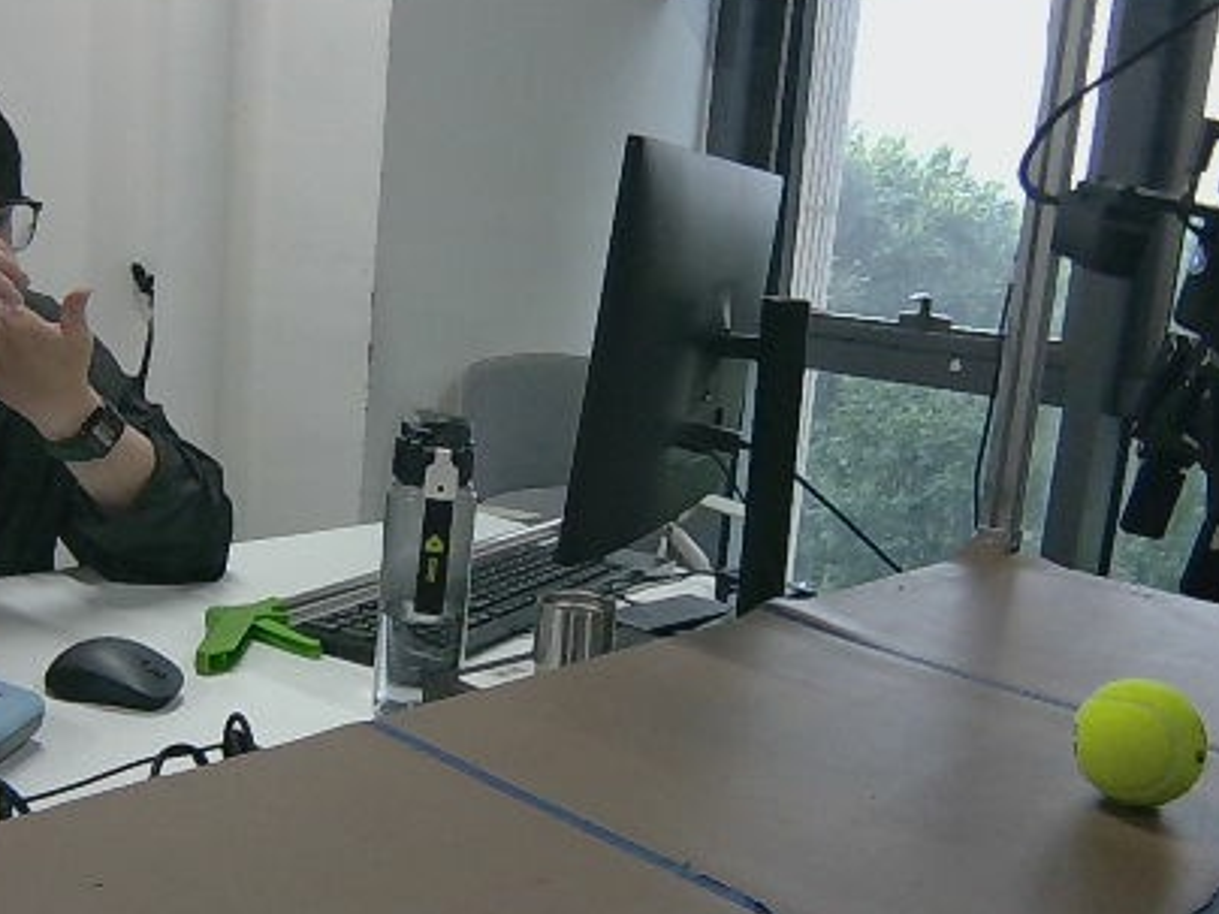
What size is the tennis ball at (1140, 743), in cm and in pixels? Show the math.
Real size ≈ 6.6 cm
Endpoints: (1140, 680), (1140, 806)
Size in the image = 806 - 680 = 126 px
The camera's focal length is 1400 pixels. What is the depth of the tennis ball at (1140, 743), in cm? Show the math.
Distance = focal length × real size / size in the image = 1400 × 6.6 / 126 = 73.3 cm
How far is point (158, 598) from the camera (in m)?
1.337
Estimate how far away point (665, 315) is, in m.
1.112
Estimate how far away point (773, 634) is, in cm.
103.0
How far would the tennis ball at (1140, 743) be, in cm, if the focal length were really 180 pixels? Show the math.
Distance = focal length × real size / size in the image = 180 × 6.6 / 126 = 9.4 cm
